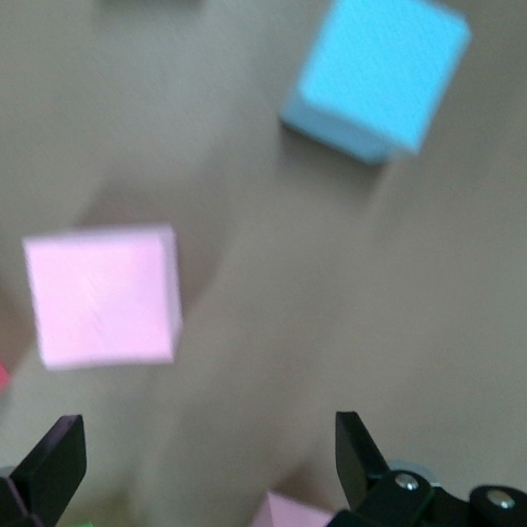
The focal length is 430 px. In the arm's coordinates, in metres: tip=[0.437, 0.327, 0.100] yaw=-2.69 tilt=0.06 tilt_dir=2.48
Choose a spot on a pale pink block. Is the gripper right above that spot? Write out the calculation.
Pale pink block: pixel (278, 511)
Spot straight below the gripper: (215, 332)
Error right in the image ≈ 0.038 m
Error up in the image ≈ -0.121 m
Image right, in the arm's axes = (cos(yaw), sin(yaw)) = (cos(-2.69), sin(-2.69)) = (-0.900, -0.436)
Image up, in the arm's axes = (-sin(yaw), cos(yaw)) = (0.436, -0.900)
Move = error right * image right + error up * image up = 0.038 * (-0.900, -0.436) + (-0.121) * (0.436, -0.900) = (-0.087, 0.092) m
New position = tip + move = (0.437, 0.327) + (-0.087, 0.092) = (0.350, 0.419) m
Length of the move = sqrt((-0.087)^2 + 0.092^2) = 0.127 m
Lined up (within 0.02 m)? 0.127 >= 0.02, so no
